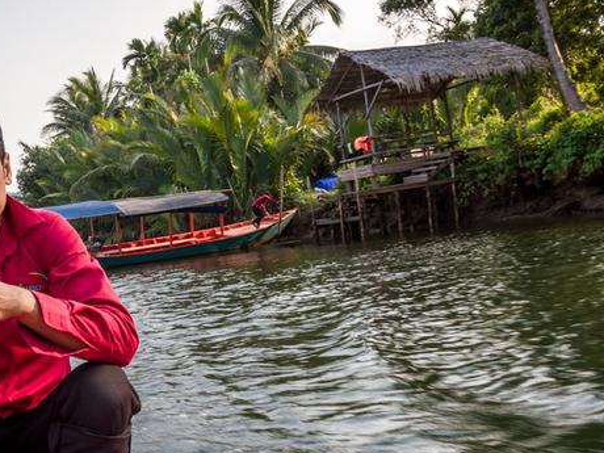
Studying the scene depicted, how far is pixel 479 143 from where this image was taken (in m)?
20.9

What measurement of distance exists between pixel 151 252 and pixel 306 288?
11495mm

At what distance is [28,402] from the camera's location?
6.76 feet

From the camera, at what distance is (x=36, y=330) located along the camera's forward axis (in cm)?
180

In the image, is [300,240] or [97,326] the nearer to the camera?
[97,326]

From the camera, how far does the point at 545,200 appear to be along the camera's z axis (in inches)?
741

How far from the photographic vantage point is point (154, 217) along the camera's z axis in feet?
100

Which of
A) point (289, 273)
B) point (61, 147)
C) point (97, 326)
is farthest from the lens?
point (61, 147)

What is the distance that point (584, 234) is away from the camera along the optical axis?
43.7 feet

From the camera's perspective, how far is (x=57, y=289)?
2.08m

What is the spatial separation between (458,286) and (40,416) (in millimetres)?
8108

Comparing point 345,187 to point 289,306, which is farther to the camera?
point 345,187

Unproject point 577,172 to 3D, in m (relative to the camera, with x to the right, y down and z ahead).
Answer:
(6.51, -1.25, 17.86)

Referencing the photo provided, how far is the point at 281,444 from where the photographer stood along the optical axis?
4.67 m

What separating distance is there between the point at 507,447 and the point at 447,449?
341mm

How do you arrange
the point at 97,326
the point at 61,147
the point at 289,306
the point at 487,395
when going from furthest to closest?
the point at 61,147, the point at 289,306, the point at 487,395, the point at 97,326

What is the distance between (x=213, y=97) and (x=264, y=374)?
18875 millimetres

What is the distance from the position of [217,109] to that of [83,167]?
9.84 m

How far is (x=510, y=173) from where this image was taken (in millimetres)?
19111

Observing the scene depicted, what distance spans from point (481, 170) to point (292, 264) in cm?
639

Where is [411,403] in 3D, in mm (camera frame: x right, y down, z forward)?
(781, 1266, 5156)

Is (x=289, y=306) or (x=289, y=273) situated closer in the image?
(x=289, y=306)

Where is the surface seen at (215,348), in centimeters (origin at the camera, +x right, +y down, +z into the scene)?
(-98, 138, 811)
